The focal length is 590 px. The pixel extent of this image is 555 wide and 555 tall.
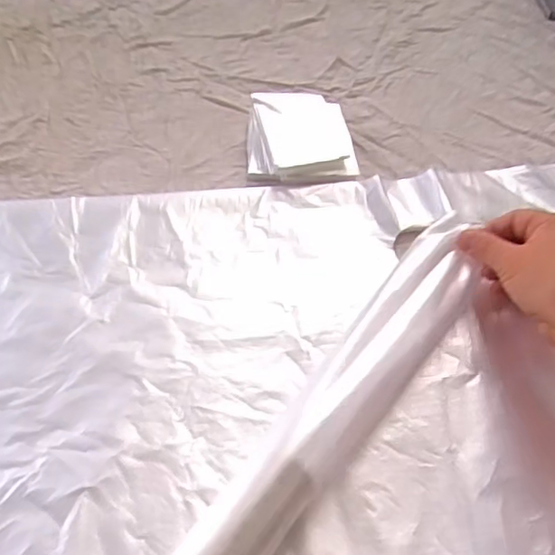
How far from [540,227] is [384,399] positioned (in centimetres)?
15.2

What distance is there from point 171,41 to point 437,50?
273 mm

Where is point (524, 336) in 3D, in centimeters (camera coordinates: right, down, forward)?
(17.0, 4.1, 40.2)

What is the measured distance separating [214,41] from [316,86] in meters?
0.124

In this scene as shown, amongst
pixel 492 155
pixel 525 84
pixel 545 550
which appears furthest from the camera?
pixel 525 84

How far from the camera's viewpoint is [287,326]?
0.406 metres

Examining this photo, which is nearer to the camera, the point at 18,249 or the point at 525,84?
the point at 18,249

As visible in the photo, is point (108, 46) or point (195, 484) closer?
point (195, 484)

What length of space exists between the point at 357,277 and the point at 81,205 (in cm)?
22.0

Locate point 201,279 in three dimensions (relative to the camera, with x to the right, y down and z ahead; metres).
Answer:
(-0.056, 0.002, 0.425)

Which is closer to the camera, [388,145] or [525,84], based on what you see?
[388,145]

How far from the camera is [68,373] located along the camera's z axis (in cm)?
37.8

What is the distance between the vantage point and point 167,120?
533mm

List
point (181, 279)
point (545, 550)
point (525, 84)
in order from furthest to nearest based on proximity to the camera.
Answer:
1. point (525, 84)
2. point (181, 279)
3. point (545, 550)

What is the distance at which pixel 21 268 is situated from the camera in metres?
0.423

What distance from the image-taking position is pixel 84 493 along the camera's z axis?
336 millimetres

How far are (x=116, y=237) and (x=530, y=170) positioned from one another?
342mm

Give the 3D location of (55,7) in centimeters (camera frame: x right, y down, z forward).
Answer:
(-23.6, -28.7, 62.3)

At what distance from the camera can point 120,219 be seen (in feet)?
1.473

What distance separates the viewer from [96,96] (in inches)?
21.59

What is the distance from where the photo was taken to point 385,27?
2.033 ft

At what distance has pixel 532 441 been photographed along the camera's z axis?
1.181 ft

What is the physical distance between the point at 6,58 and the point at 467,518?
0.572 meters
